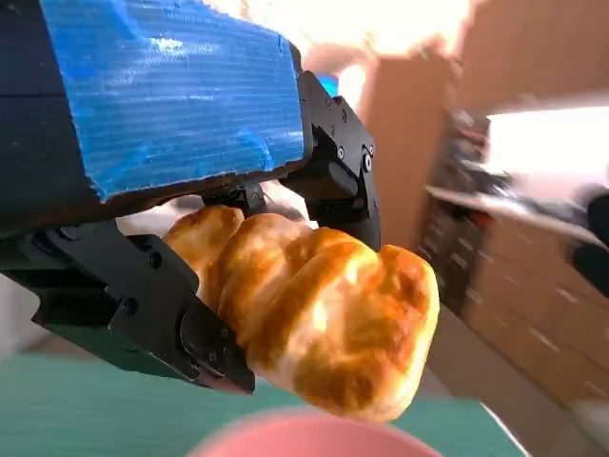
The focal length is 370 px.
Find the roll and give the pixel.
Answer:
[314, 314]

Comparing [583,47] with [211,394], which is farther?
[583,47]

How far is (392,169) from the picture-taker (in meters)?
3.945

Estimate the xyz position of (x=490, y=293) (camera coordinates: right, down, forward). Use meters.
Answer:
(1.207, 0.406, 2.393)

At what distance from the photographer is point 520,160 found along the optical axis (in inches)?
107.07

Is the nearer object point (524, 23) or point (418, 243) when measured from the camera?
point (524, 23)

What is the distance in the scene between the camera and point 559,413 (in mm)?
1747

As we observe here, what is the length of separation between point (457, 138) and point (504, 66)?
1.014 meters

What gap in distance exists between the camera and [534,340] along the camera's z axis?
6.548 feet

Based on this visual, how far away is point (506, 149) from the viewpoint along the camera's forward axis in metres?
2.894

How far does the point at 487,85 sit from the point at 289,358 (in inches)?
127.66

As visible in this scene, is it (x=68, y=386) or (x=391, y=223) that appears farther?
(x=391, y=223)

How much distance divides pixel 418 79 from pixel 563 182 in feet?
6.315

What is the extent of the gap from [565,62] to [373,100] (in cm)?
193.3

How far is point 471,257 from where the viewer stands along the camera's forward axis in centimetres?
272.8

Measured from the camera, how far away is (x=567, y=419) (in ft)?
5.619

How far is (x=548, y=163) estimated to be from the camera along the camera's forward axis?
8.098 feet

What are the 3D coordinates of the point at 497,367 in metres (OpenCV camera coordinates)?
(1.104, 0.776, 2.108)
